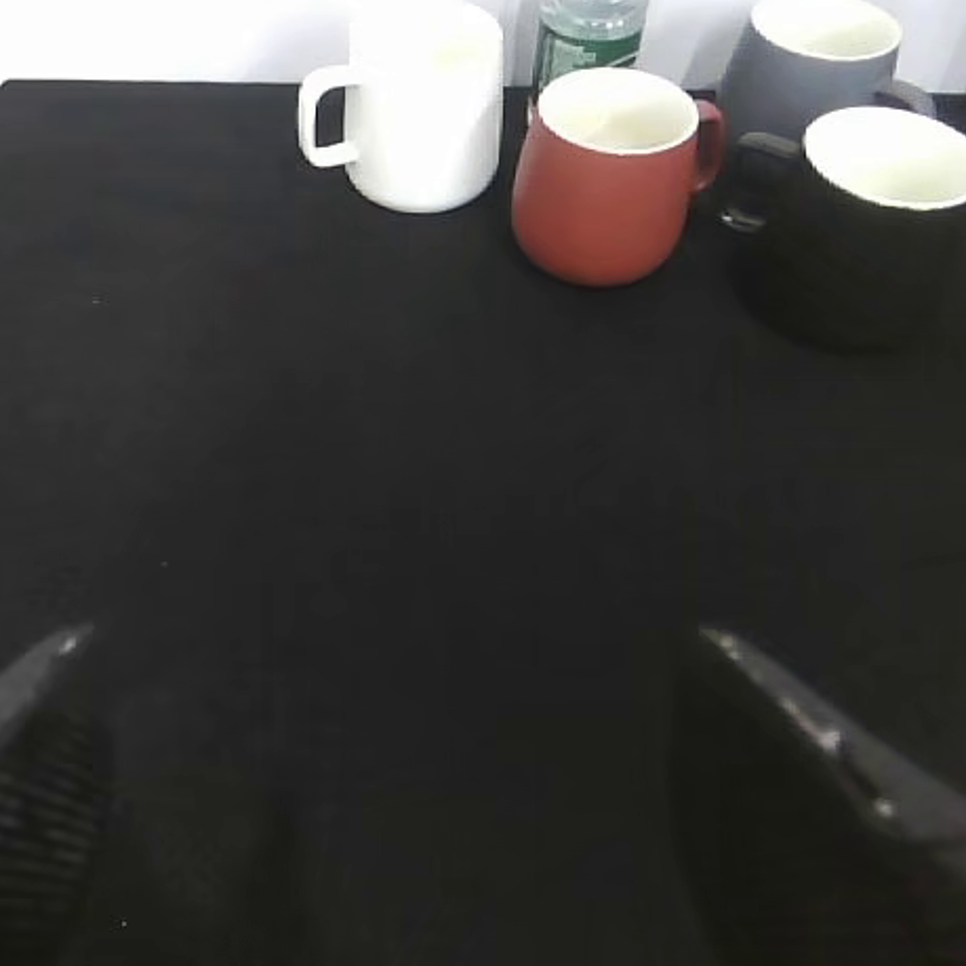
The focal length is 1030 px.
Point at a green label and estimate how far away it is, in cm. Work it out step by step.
Position in the image: (560, 55)
Edges: (537, 57), (629, 65)
Size in the image = sqrt((629 - 537)^2 + (65 - 57)^2) = 92 px
Physical size ≈ 5.0 cm
Distance = focal length * physical size / size in the image = 1030 * 5.0 / 92 = 56.0 cm
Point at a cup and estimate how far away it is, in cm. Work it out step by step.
Position in the image: (584, 217)
Edges: (578, 284), (648, 74)
Size in the image = sqrt((648 - 578)^2 + (284 - 74)^2) = 221 px
Physical size ≈ 10.8 cm
Distance = focal length * physical size / size in the image = 1030 * 10.8 / 221 = 50.3 cm
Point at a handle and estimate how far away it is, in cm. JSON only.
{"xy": [341, 76], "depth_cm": 54.7}
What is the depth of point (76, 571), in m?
0.40
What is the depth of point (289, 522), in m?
0.42
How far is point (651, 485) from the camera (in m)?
0.43
